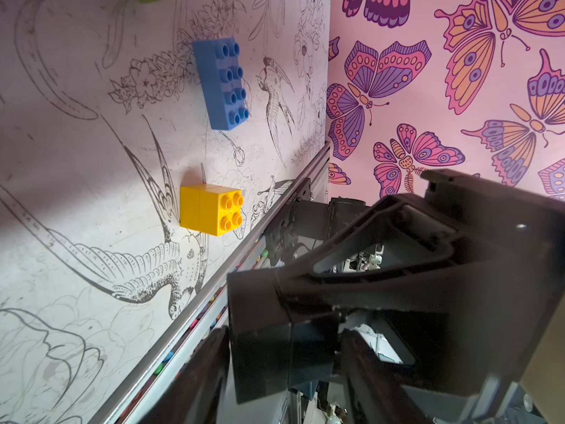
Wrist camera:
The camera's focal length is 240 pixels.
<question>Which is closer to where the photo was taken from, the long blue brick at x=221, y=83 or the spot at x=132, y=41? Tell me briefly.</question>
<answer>The spot at x=132, y=41 is closer to the camera.</answer>
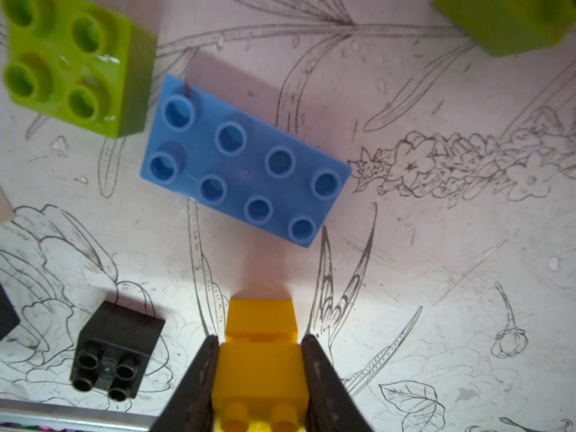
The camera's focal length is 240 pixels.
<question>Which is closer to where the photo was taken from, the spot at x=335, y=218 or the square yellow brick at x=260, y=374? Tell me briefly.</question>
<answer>The square yellow brick at x=260, y=374 is closer to the camera.</answer>
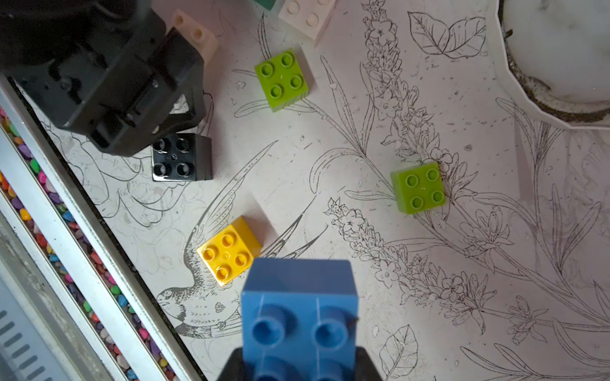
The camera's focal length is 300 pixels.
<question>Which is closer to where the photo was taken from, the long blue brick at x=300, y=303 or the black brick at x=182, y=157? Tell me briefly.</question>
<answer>The long blue brick is closer to the camera.</answer>
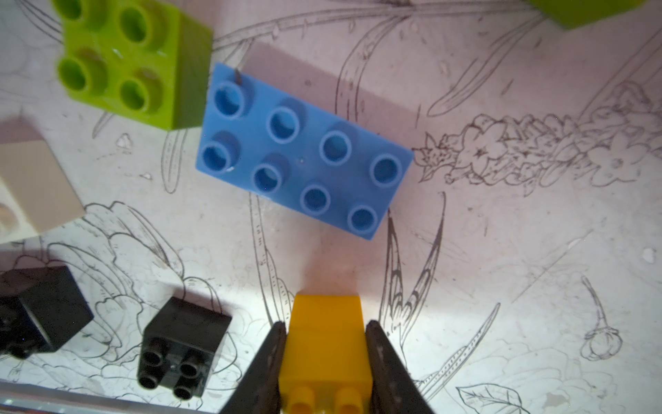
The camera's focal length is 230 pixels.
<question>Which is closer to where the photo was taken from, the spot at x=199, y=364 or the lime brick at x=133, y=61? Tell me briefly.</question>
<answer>The lime brick at x=133, y=61 is closer to the camera.</answer>
